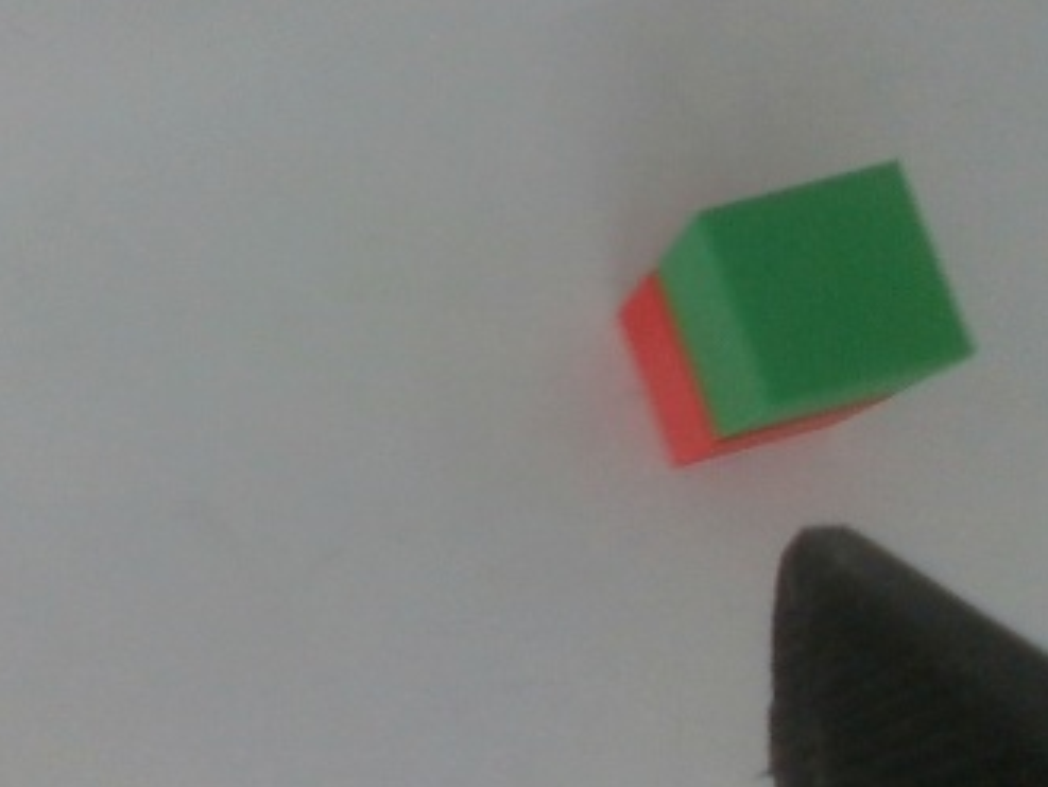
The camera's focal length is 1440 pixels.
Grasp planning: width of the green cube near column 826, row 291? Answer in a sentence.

Edge to edge, the green cube near column 826, row 291 spans 6.1 centimetres.

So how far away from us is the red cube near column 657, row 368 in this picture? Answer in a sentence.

From the viewpoint of this photo, the red cube near column 657, row 368 is 39.6 centimetres away.

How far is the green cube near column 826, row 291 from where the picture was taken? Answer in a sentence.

The green cube near column 826, row 291 is at a depth of 31.3 centimetres.

